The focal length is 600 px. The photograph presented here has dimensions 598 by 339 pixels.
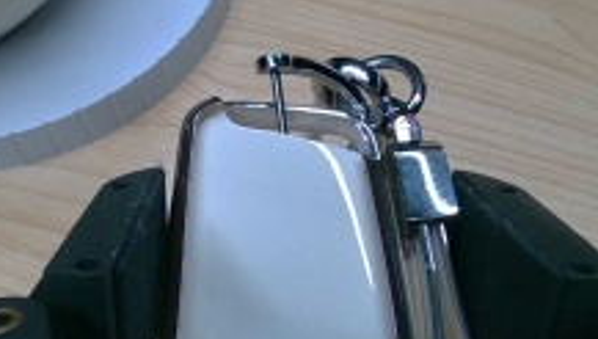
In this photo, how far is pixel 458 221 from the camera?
9.3cm

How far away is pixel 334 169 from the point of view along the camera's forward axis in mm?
86

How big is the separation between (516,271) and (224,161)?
42mm

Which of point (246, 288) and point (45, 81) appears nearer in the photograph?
point (246, 288)

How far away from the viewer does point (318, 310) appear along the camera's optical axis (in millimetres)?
77

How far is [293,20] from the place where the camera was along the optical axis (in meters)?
0.214

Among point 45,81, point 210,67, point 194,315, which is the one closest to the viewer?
point 194,315

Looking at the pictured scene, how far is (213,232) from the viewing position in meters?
0.080

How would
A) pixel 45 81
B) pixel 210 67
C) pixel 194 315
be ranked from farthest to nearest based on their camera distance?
pixel 210 67 → pixel 45 81 → pixel 194 315

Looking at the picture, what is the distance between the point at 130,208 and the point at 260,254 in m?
0.021

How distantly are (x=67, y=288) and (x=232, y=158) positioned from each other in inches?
1.15

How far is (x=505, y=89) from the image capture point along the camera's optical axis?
0.654 ft

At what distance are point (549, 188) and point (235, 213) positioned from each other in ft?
0.420

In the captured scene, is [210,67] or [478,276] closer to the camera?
[478,276]

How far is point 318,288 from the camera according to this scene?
78mm

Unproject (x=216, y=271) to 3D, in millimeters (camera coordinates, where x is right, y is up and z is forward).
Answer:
(-11, -13, 78)

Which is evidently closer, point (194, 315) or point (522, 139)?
point (194, 315)

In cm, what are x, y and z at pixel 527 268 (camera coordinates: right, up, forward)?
(2.9, -1.3, 7.8)

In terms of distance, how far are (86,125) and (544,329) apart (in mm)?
145

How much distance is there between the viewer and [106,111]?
7.08 inches

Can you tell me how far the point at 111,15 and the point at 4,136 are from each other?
0.179ft

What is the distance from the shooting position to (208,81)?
0.652 ft

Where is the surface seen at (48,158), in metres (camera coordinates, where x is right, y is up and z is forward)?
(-0.078, 0.003, 0.181)
